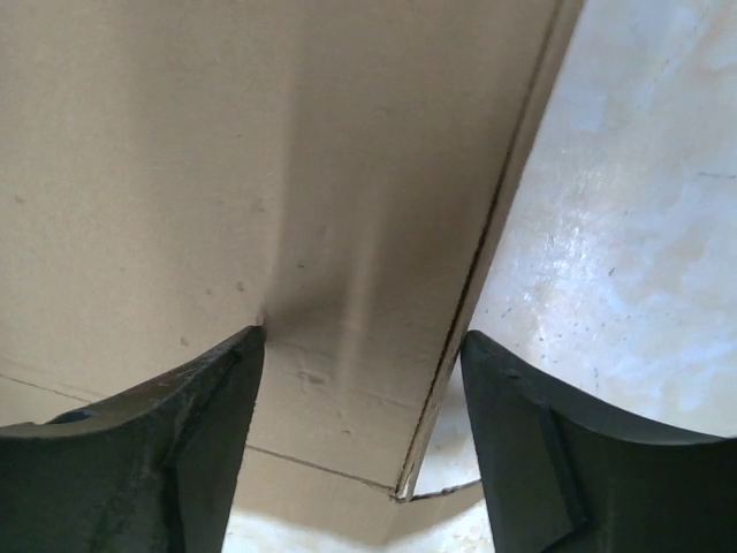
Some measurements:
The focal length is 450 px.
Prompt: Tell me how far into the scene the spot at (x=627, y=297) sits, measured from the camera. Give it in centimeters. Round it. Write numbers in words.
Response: nineteen centimetres

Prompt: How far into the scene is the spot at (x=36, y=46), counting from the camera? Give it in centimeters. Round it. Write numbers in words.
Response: thirteen centimetres

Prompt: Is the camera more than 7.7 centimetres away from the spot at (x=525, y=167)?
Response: yes

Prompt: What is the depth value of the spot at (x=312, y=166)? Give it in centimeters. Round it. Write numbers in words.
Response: thirteen centimetres

